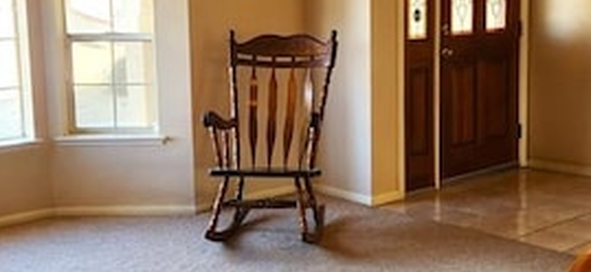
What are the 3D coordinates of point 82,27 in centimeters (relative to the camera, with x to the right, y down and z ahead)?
(-117, -60, 478)

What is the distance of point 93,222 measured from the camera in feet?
15.4

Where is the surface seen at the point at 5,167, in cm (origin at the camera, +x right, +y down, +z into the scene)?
(-154, 17, 466)

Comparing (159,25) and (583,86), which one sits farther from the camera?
(583,86)

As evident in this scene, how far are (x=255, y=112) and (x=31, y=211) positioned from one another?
1340 mm

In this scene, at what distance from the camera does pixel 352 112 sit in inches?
197

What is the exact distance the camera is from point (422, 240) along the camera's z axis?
168 inches

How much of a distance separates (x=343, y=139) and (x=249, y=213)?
2.43ft

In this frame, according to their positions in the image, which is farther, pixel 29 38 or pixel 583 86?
pixel 583 86

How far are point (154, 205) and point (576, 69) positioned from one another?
2849 mm

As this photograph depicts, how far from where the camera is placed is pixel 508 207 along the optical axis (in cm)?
486

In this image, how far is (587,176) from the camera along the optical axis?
18.3 feet

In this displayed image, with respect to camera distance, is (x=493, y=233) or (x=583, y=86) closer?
(x=493, y=233)

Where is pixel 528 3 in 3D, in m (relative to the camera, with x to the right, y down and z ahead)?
(1.57, -0.90, 5.74)

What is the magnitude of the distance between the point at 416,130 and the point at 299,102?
0.72m

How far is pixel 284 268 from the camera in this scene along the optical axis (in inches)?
154

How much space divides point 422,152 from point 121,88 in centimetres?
183

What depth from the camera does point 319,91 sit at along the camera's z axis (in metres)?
5.09

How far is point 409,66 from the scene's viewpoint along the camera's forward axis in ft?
16.6

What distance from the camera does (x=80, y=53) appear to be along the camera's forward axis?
15.8 ft

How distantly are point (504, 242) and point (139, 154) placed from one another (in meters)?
2.03
